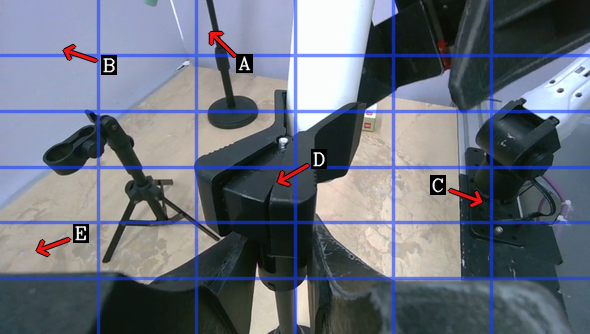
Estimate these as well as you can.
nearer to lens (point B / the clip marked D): The clip marked D
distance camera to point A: 31.1 inches
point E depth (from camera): 16.9 inches
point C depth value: 18.1 inches
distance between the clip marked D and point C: 18.5 inches
